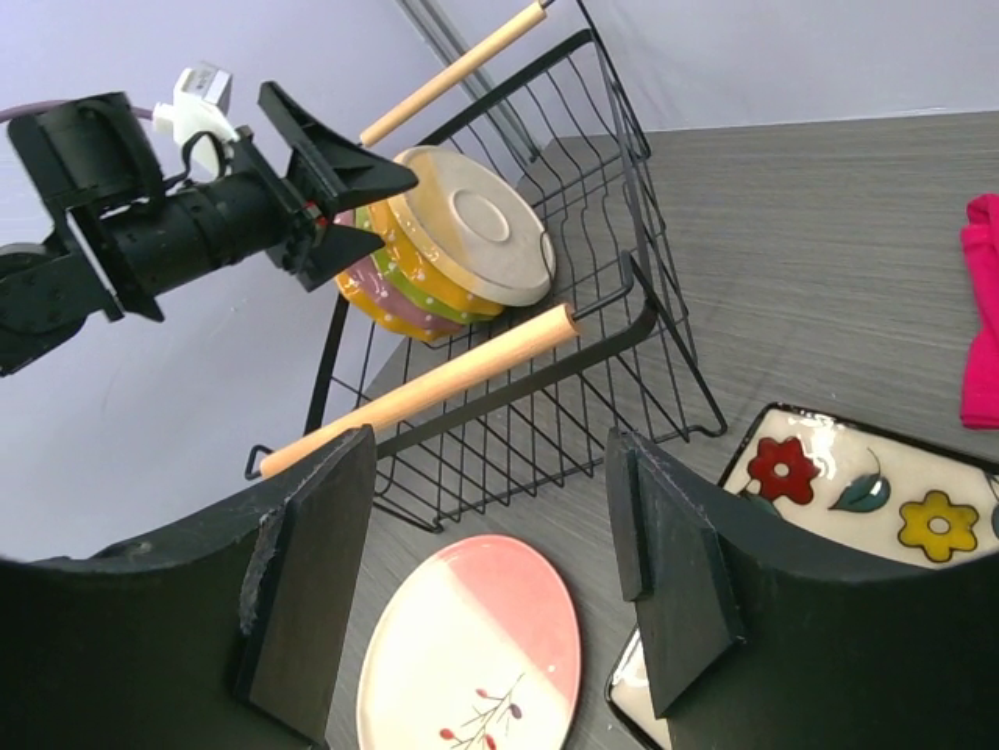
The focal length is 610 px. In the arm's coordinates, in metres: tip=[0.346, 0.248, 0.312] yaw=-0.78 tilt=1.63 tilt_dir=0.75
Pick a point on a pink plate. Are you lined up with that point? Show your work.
Pink plate: pixel (473, 660)
Spot straight below the gripper: (809, 723)
Offset right in the picture ≈ -0.222 m
Offset up in the picture ≈ 0.074 m
Picture right, in the arm's axes = (cos(yaw), sin(yaw)) = (cos(-0.78), sin(-0.78)) = (0.711, -0.703)
Picture up, in the arm's axes = (-sin(yaw), cos(yaw)) = (0.703, 0.711)
Move = offset right × picture right + offset up × picture up = -0.222 × (0.711, -0.703) + 0.074 × (0.703, 0.711) = (-0.106, 0.209) m
New position = tip + move = (0.346, 0.248) + (-0.106, 0.209) = (0.240, 0.457) m
Distance to move = √((-0.106)² + 0.209²) = 0.234 m
Lined up (within 0.02 m)? 0.234 ≥ 0.02, so no
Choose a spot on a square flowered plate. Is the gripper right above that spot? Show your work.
Square flowered plate: pixel (893, 496)
Spot straight below the gripper: (809, 723)
Offset right in the picture ≈ 0.083 m
Offset up in the picture ≈ 0.085 m
Picture right, in the arm's axes = (cos(yaw), sin(yaw)) = (cos(-0.78), sin(-0.78)) = (0.711, -0.703)
Picture up, in the arm's axes = (-sin(yaw), cos(yaw)) = (0.703, 0.711)
Move = offset right × picture right + offset up × picture up = 0.083 × (0.711, -0.703) + 0.085 × (0.703, 0.711) = (0.119, 0.002) m
New position = tip + move = (0.346, 0.248) + (0.119, 0.002) = (0.465, 0.250) m
Distance to move = √(0.119² + 0.002²) = 0.119 m
Lined up (within 0.02 m)? 0.119 ≥ 0.02, so no
